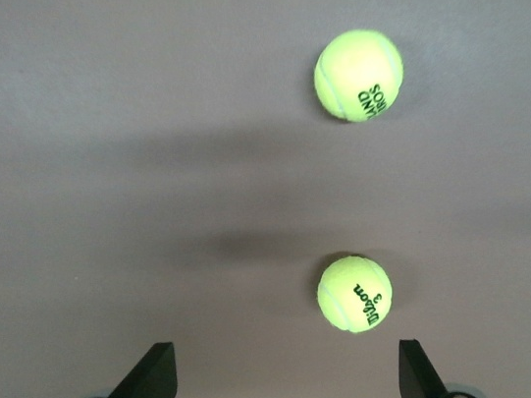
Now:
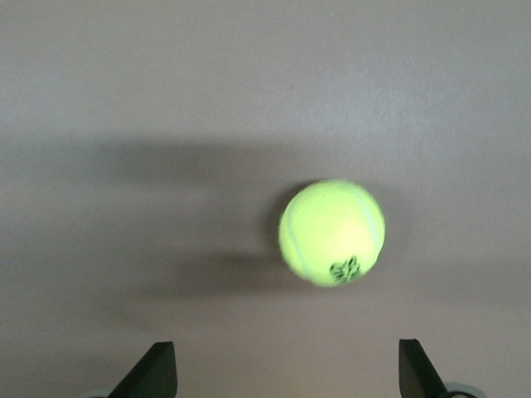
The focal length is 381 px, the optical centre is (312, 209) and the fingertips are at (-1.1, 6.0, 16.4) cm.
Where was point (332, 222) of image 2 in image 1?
[356, 55]
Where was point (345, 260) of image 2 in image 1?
[370, 88]
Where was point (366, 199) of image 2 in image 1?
[384, 39]
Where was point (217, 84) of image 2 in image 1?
out of view
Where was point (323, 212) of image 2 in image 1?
[348, 49]
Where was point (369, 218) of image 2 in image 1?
[387, 51]
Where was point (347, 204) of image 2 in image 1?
[368, 40]
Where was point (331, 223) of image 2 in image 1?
[355, 56]
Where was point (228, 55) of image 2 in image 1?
out of view
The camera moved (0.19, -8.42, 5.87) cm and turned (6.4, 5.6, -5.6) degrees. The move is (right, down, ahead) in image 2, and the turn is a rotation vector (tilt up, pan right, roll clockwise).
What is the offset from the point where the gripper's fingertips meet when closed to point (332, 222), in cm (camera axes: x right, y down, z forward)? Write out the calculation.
In image 1: (356, 55)
Lens distortion: small
With the camera's turn undone = (356, 55) rotated by (-6.4, -5.6, 5.6) degrees = (330, 106)
Parallax in y = 106 - 222 = -116 px
Pixels from centre = 106 - 209 = -103 px
Depth = (focal length · move down - pixels from centre · move ahead) / parallax = (381 · (-8.42) - (-103) · 5.87) / (-116) = (-3208.02 - (-604.61)) / (-116) = -2603.41 / (-116) = 22.4 cm
Right of the camera = (x - centre x) · depth / focal length = (332 - 312) · 22.4 / 381 = 1.2 cm
Down from the camera = (y - centre y) · depth / focal length = (222 - 209) · 22.4 / 381 = 0.8 cm
From the fingertips = (right, down, depth) - fingertips = (1.2, 0.8, 22.4) - (-1.1, 6.0, 16.4) = (2.3, -5.2, 6.0) cm
Would the fingertips close on that exact spot? no
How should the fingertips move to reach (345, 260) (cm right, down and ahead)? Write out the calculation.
In image 1: (370, 88)
Lens distortion: small
With the camera's turn undone = (370, 88) rotated by (-6.4, -5.6, 5.6) degrees = (340, 139)
Parallax in y = 139 - 260 = -121 px
Pixels from centre = 139 - 209 = -70 px
Depth = (focal length · move down - pixels from centre · move ahead) / parallax = (381 · (-8.42) - (-70) · 5.87) / (-121) = (-3208.02 - (-410.9)) / (-121) = -2797.12 / (-121) = 23.1 cm
Right of the camera = (x - centre x) · depth / focal length = (345 - 312) · 23.1 / 381 = 2.0 cm
Down from the camera = (y - centre y) · depth / focal length = (260 - 209) · 23.1 / 381 = 3.1 cm
From the fingertips = (right, down, depth) - fingertips = (2.0, 3.1, 23.1) - (-1.1, 6.0, 16.4) = (3.1, -2.9, 6.7) cm
Would the fingertips close on that exact spot? no
